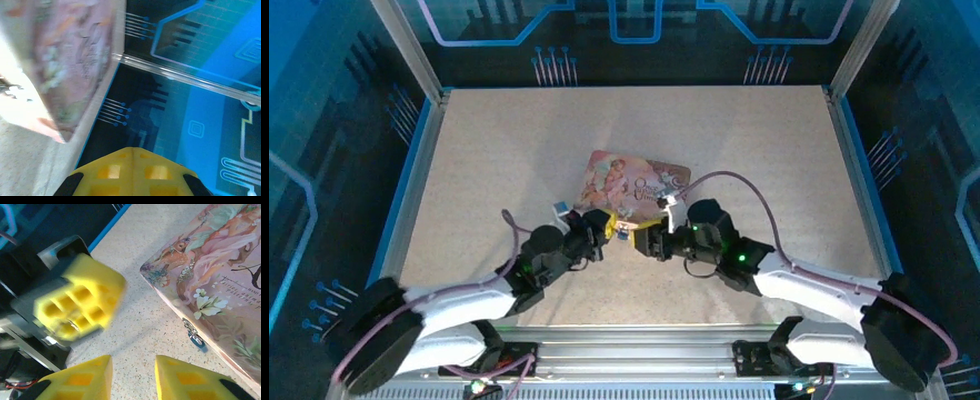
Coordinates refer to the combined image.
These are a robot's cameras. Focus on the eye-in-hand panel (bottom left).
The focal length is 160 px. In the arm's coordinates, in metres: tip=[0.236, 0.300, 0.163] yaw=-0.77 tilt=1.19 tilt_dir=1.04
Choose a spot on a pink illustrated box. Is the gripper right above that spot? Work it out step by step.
Pink illustrated box: at (220, 273)
Spot straight below the gripper: (174, 383)
Offset right in the picture ≈ 0.070 m
Offset up in the picture ≈ 0.099 m
Picture right, in the arm's axes = (cos(yaw), sin(yaw)) = (cos(-0.77), sin(-0.77)) = (0.718, -0.696)
Picture up, in the arm's axes = (-sin(yaw), cos(yaw)) = (0.696, 0.718)
Move = offset right × picture right + offset up × picture up = 0.070 × (0.718, -0.696) + 0.099 × (0.696, 0.718) = (0.119, 0.022) m
New position = tip + move = (0.236, 0.300) + (0.119, 0.022) = (0.355, 0.322) m
Length of the move = √(0.119² + 0.022²) = 0.121 m
Lined up (within 0.02 m)? 0.121 ≥ 0.02, so no
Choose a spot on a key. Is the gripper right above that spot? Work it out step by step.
Key: at (72, 324)
Spot straight below the gripper: (174, 383)
Offset right in the picture ≈ -0.043 m
Offset up in the picture ≈ 0.031 m
Picture right, in the arm's axes = (cos(yaw), sin(yaw)) = (cos(-0.77), sin(-0.77)) = (0.718, -0.696)
Picture up, in the arm's axes = (-sin(yaw), cos(yaw)) = (0.696, 0.718)
Move = offset right × picture right + offset up × picture up = -0.043 × (0.718, -0.696) + 0.031 × (0.696, 0.718) = (-0.009, 0.052) m
New position = tip + move = (0.236, 0.300) + (-0.009, 0.052) = (0.227, 0.352) m
Length of the move = √((-0.009)² + 0.052²) = 0.053 m
Lined up (within 0.02 m)? 0.053 ≥ 0.02, so no
